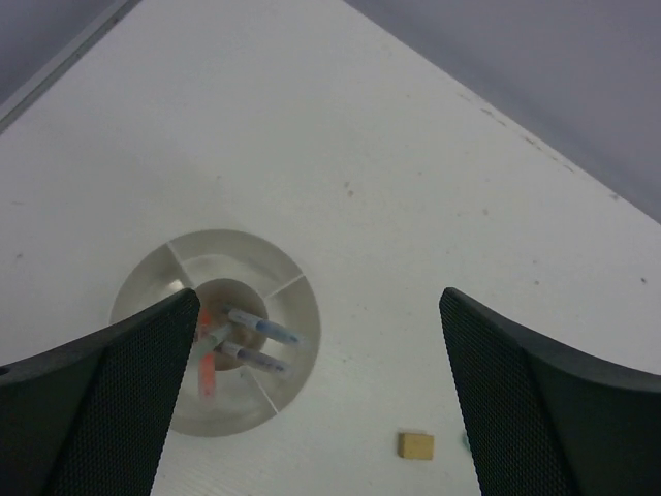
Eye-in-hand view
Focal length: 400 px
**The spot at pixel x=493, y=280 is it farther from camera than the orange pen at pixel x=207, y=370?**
yes

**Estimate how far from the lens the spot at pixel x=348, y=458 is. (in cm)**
37.8

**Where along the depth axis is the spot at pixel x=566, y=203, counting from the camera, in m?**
0.556

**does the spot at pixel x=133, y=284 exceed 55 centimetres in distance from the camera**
no

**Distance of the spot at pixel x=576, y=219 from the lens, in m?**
0.553

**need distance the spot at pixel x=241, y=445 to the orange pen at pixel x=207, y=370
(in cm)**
12.7

